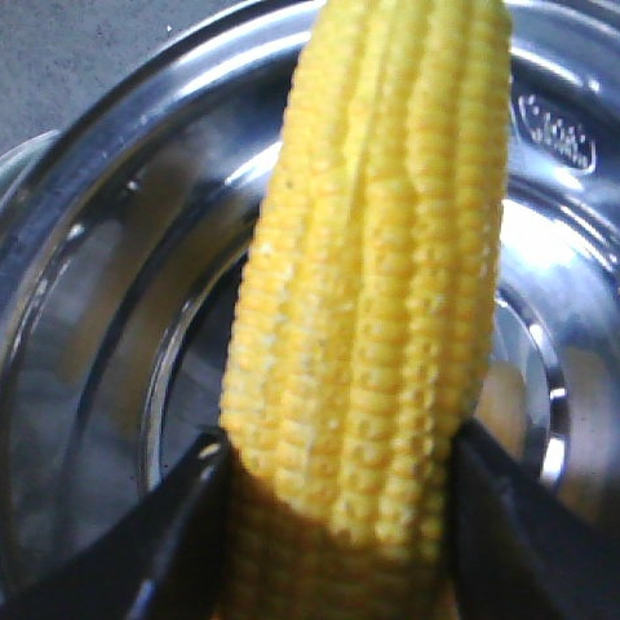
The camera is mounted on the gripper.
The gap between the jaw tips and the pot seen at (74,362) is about 5.5 inches.
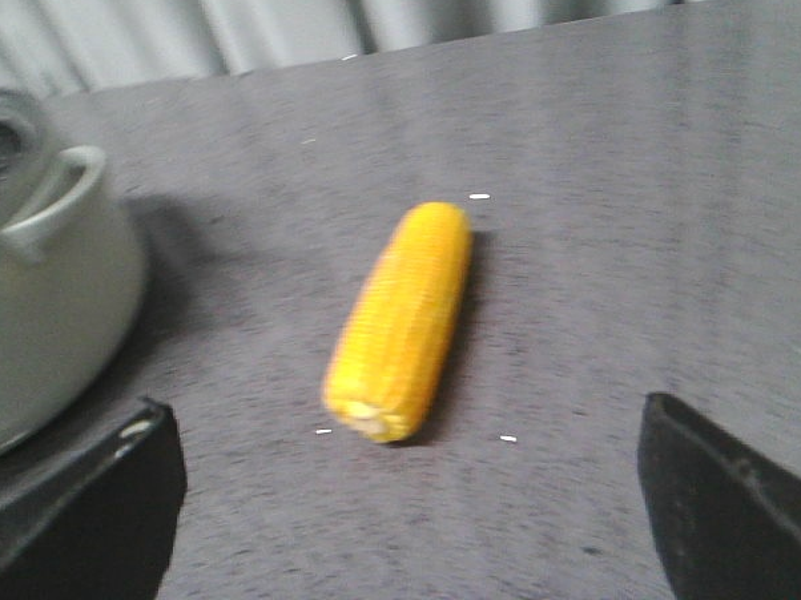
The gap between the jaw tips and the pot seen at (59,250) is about 11.7 inches.
